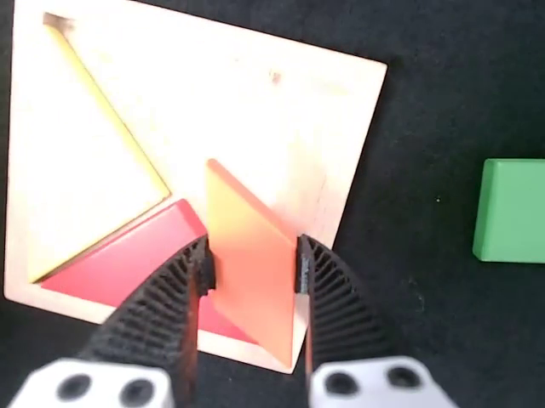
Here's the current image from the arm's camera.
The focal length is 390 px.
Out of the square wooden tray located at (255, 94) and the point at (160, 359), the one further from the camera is the square wooden tray located at (255, 94).
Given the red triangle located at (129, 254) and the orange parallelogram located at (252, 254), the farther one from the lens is the red triangle.
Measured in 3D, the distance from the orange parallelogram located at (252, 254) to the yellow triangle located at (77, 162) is 0.075 metres.
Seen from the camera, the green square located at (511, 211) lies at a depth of 0.132 metres.
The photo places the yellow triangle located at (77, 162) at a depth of 0.144 metres.
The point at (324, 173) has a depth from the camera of 0.137 metres.
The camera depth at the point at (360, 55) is 0.130 metres.
